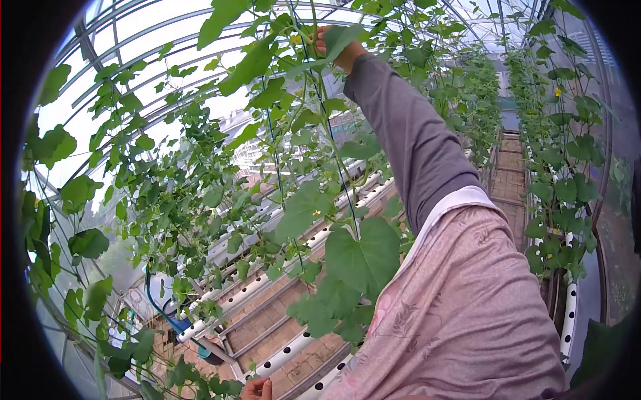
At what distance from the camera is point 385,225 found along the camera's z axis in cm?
38.0

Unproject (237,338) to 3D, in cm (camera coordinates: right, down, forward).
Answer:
(-94.4, 128.3, 153.6)

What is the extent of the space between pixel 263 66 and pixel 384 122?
1.030 feet

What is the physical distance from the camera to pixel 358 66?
10.41 inches

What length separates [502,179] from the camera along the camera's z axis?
214.8cm

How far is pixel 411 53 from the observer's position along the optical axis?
24.70 inches

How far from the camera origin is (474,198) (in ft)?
0.552

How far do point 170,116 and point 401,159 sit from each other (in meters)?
1.280

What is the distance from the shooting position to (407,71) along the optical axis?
747 mm

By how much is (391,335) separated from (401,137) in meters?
0.224

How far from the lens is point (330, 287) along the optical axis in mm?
462

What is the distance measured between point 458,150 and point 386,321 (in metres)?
0.201

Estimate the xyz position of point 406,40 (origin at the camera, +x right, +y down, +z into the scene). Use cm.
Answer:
(32.8, -76.1, 66.6)

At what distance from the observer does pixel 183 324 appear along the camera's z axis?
1083mm

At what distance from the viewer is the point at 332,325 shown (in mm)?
520

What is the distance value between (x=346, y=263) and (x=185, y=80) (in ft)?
4.263

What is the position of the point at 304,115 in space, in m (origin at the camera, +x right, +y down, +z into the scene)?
(-0.071, -0.214, 0.444)
